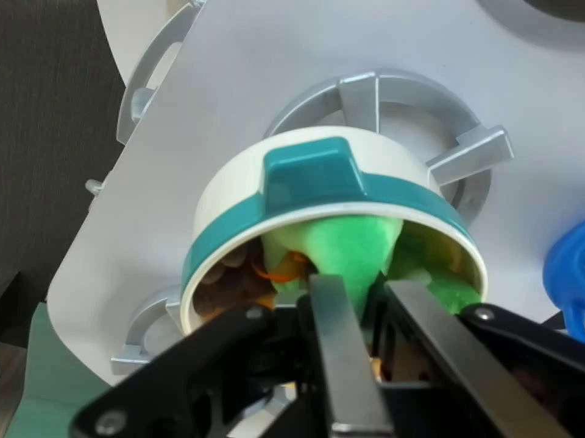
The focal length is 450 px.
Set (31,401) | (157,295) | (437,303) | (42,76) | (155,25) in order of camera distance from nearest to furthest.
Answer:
(437,303) → (157,295) → (155,25) → (42,76) → (31,401)

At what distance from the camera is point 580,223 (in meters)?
0.278

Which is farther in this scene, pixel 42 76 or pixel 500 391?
pixel 42 76

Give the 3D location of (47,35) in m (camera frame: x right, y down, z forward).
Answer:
(-0.712, -0.534, 1.249)

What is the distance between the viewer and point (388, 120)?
0.230 meters

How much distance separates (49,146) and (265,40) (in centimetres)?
147.1

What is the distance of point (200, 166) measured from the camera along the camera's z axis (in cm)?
24.9

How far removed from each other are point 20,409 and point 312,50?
6.001 feet

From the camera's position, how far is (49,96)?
1348 mm

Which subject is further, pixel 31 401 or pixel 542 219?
pixel 31 401

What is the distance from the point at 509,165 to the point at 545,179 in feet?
0.078

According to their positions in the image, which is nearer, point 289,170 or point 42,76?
point 289,170

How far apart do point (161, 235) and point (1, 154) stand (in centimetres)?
150.1

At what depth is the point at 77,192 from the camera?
154.2cm

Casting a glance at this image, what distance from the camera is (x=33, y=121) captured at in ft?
4.563

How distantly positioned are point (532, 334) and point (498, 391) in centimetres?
4.0

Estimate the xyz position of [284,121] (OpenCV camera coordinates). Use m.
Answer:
(-0.004, -0.049, 0.227)

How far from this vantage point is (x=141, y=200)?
10.22 inches

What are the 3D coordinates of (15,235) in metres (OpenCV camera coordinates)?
(-1.057, 0.062, 1.630)

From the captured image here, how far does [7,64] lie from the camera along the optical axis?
50.76 inches

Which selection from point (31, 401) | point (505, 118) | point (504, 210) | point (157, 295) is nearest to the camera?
point (505, 118)

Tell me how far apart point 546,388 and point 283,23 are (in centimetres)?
17.6

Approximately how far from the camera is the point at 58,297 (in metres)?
0.300
